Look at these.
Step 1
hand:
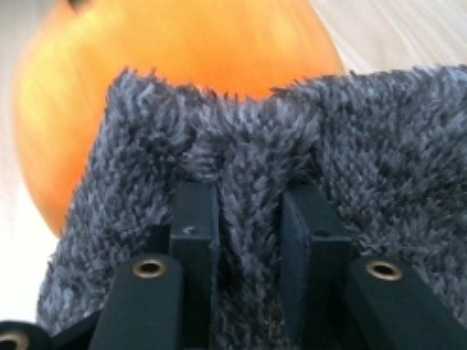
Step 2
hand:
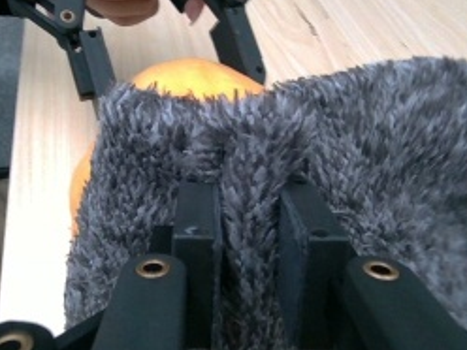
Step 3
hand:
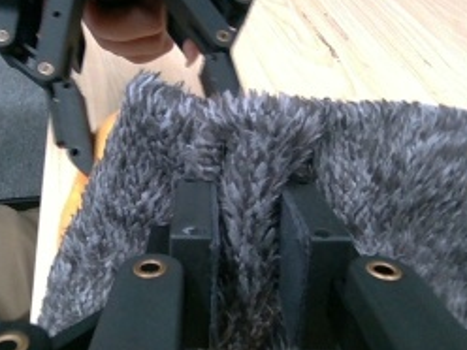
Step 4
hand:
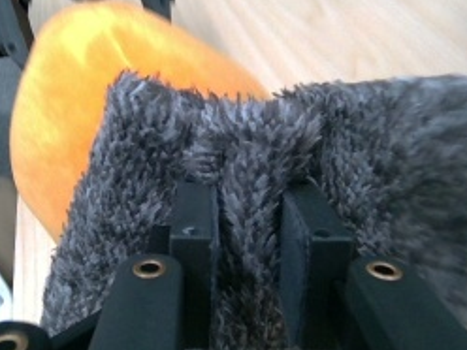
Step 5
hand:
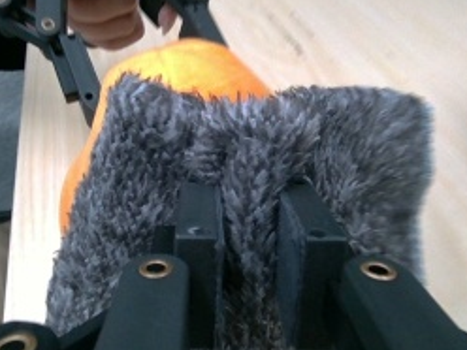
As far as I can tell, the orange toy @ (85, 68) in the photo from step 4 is 0.144 m from the camera.
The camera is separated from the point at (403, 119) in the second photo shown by 0.099 m.
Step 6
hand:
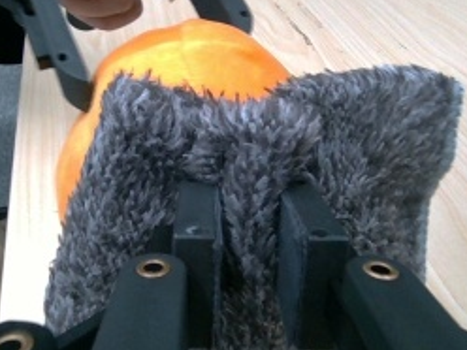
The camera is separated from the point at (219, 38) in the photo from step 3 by 0.171 m.
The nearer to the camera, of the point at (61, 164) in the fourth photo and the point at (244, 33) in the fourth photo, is the point at (61, 164) in the fourth photo.
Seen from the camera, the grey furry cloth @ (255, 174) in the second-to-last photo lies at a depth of 0.088 m.
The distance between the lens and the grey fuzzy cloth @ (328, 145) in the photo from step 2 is 0.097 m.
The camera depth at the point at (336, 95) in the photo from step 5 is 0.097 m.
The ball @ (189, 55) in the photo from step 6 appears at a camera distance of 0.139 m.
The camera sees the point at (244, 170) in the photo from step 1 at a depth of 0.089 m.
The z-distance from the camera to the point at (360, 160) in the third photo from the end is 0.097 m.
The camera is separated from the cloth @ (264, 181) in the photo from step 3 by 0.088 m.
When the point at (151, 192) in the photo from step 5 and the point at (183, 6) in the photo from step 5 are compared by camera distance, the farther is the point at (183, 6) in the photo from step 5.
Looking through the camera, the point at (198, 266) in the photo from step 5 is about 0.072 m away.
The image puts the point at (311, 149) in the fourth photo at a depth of 0.093 m.
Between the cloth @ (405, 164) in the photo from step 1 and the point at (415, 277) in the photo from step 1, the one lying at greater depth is the cloth @ (405, 164) in the photo from step 1.
